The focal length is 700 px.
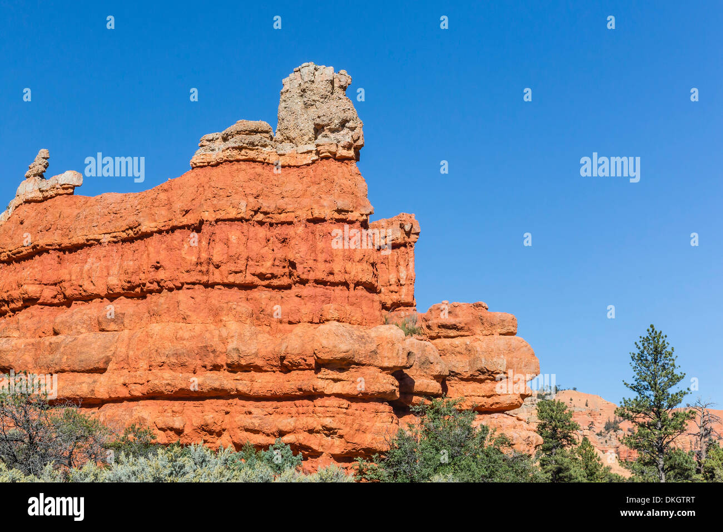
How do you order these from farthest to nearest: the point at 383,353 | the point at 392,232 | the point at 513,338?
the point at 392,232, the point at 513,338, the point at 383,353

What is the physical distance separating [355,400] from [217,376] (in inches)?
227

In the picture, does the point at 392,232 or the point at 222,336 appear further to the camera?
the point at 392,232

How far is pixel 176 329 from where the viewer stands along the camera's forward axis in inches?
1176

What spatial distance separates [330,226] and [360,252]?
5.80 ft

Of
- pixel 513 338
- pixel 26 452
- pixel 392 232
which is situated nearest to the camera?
pixel 26 452

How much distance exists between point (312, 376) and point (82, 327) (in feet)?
42.0

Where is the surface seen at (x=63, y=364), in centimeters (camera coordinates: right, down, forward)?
(-1384, 455, 3269)

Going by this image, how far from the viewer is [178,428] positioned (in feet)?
93.1

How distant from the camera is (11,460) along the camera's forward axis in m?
23.3

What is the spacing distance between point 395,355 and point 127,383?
11427 millimetres

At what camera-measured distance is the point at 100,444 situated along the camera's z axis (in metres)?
26.0

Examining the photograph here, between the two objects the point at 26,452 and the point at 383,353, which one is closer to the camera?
the point at 26,452

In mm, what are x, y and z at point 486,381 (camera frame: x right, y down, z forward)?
(6713, 6177, 37719)

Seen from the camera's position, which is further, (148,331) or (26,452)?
(148,331)

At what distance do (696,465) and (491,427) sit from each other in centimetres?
1140

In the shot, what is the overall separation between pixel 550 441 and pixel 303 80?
1129 inches

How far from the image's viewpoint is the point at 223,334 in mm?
29297

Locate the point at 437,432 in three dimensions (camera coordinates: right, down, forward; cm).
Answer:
(333, 722, 3064)

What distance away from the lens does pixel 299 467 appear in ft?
88.0

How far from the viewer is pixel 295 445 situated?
90.1 feet

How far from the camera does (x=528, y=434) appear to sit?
3603cm

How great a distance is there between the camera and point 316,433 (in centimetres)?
2739
